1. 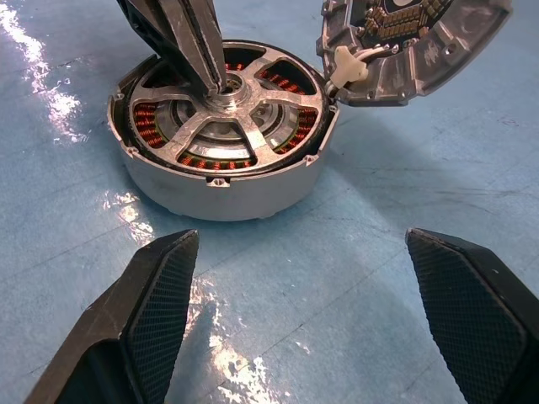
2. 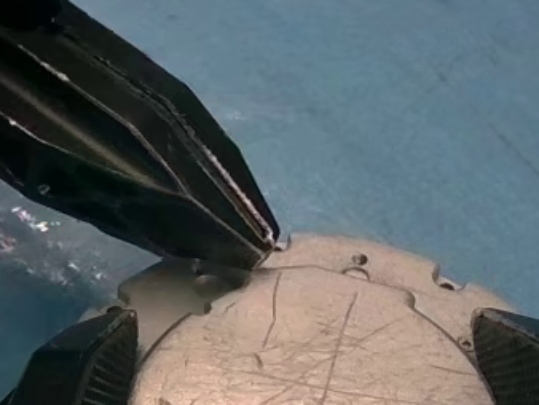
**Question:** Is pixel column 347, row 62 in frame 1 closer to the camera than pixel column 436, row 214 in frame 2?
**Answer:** Yes.

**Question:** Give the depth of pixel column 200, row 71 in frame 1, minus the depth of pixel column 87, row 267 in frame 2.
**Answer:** -1.6 inches.

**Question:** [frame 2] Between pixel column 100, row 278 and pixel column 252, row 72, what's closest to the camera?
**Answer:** Pixel column 100, row 278.

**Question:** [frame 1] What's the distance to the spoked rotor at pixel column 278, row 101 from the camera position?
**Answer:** 5.8 inches.

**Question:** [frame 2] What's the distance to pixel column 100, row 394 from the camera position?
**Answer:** 3.0 inches.

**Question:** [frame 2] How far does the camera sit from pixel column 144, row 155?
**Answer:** 3.8 inches.

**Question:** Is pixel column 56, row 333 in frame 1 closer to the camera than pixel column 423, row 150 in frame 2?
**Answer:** Yes.

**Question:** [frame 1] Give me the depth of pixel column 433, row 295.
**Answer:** 3.4 inches.

